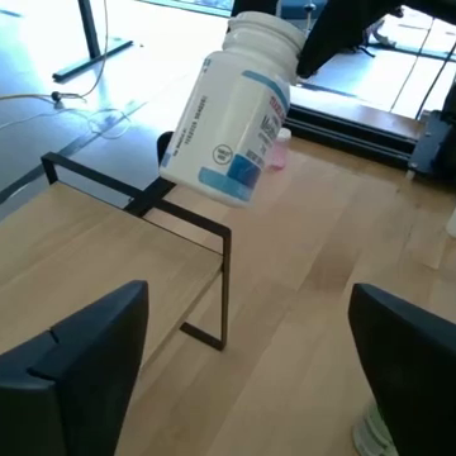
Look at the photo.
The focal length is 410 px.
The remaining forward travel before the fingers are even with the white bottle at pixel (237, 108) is 10.0 centimeters.
